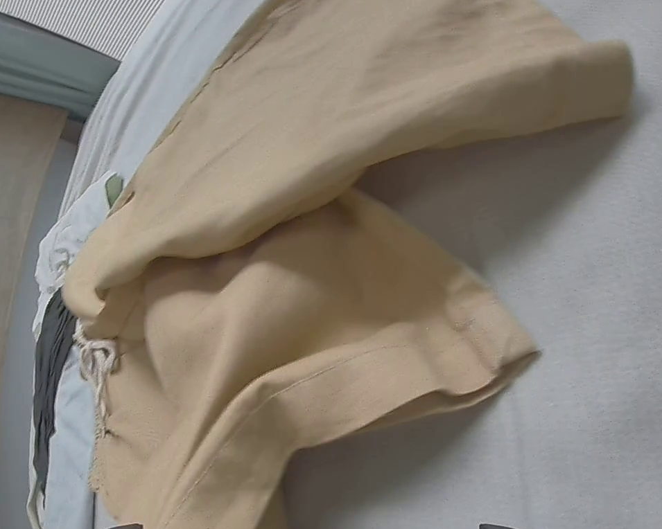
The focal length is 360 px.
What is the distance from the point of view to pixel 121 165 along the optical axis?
500mm

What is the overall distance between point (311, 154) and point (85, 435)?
0.43m

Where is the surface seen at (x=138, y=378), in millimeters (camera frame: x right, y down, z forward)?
(-155, 86, 254)

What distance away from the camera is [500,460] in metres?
0.09

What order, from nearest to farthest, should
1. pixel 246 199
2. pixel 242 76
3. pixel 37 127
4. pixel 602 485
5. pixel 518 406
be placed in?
pixel 602 485
pixel 518 406
pixel 246 199
pixel 242 76
pixel 37 127

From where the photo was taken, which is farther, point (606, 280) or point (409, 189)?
point (409, 189)

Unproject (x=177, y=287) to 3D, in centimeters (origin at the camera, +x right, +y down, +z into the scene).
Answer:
(-6.7, 0.8, 15.1)

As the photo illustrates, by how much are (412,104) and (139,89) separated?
2.023 feet

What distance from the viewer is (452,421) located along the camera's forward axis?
10.4cm

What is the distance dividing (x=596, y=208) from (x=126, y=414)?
318 millimetres

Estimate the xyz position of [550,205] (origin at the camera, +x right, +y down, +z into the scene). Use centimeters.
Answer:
(6.7, -2.1, 10.3)

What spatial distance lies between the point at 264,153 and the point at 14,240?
1.14 m

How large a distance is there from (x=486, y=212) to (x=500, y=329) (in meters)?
0.04

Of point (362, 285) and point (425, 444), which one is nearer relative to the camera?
point (425, 444)

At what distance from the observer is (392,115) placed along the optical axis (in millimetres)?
101

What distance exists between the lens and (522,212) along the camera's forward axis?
0.11 metres

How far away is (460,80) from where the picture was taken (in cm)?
9.6

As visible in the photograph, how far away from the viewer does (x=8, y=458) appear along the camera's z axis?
1.945 ft

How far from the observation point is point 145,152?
0.43 meters

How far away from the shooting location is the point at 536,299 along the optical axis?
9.9 centimetres

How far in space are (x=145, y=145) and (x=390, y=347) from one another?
1.500 ft

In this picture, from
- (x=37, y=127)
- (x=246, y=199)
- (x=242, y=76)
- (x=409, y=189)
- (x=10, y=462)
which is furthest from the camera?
(x=37, y=127)

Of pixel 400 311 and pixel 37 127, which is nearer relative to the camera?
pixel 400 311
